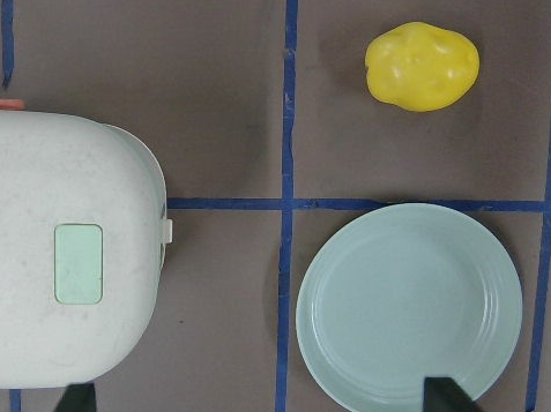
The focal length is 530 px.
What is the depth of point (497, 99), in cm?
46.9
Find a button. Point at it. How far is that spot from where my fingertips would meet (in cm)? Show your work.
Where the fingertips would meet: pixel (256, 394), depth ≈ 16.0 cm
Button: pixel (79, 242), depth ≈ 29.0 cm
Forward = object depth − fingertip depth = 29.0 − 16.0 = 13.0 cm
Right of the fingertips ≈ -8.8 cm
Down from the fingertips ≈ -3.3 cm
Total distance = √(forward² + right² + down²) = √(13.0² + (-8.8)² + (-3.3)²) = 16.0 cm
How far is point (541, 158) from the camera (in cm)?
47.6
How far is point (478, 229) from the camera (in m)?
0.461
